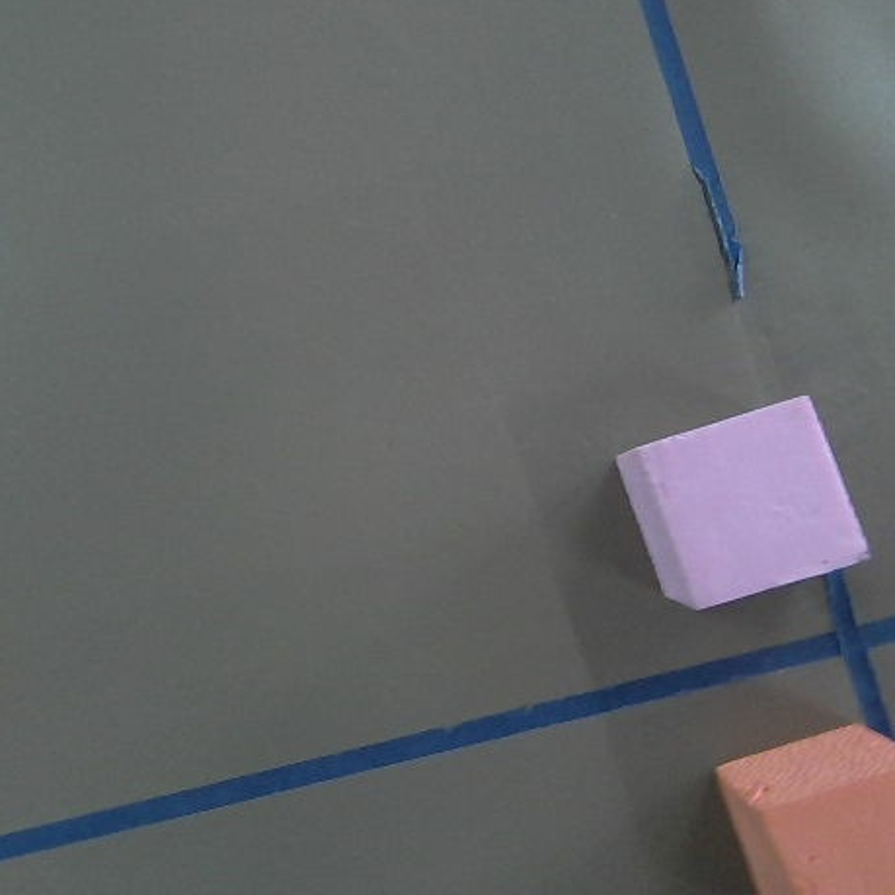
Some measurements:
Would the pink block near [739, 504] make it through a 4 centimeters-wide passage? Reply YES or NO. NO
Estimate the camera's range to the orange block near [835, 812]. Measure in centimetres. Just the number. 29.7
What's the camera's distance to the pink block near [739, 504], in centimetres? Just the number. 31.2
